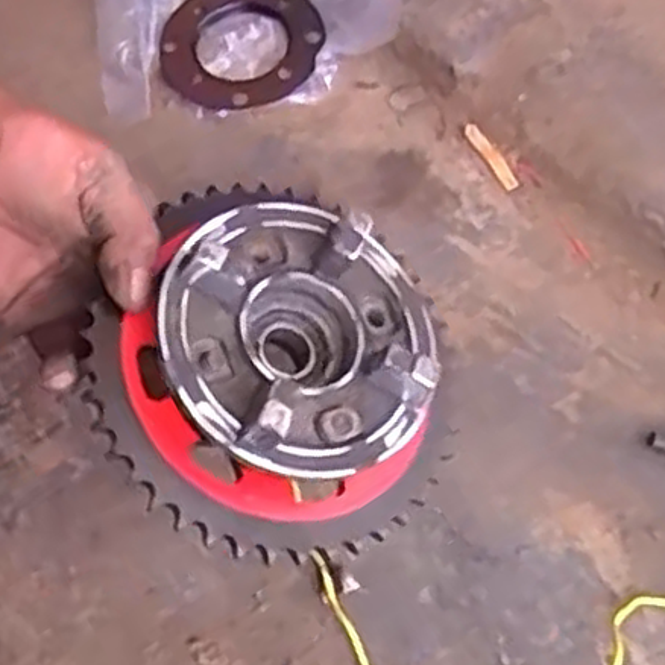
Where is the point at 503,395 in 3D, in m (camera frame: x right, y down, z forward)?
(0.093, 0.034, 0.550)

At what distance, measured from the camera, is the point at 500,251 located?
58.2 cm

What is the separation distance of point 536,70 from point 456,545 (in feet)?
0.954

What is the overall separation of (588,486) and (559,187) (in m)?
0.177

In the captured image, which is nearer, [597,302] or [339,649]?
[339,649]

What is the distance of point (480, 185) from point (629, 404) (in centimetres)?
15.3

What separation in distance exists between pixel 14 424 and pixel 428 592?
22.8 centimetres

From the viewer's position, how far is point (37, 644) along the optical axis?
471 millimetres

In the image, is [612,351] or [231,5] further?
[231,5]

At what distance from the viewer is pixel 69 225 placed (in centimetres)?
40.2

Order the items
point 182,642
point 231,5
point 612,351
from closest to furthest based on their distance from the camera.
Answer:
point 182,642
point 612,351
point 231,5

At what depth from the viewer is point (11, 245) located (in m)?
0.418

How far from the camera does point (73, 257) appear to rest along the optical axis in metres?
0.438

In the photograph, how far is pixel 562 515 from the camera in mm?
523

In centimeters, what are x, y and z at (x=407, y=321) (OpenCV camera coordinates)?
(3.2, -0.5, 42.7)

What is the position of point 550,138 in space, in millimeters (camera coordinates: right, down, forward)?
(130, -116, 594)

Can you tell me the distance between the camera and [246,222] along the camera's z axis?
41.9 centimetres

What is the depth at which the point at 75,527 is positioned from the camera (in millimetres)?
493

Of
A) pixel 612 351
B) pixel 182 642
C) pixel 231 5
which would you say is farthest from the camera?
pixel 231 5

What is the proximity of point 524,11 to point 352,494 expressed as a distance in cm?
35.2

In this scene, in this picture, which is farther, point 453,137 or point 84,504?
point 453,137

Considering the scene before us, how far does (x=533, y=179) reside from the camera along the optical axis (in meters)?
0.596

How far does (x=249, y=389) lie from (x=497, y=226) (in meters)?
0.252
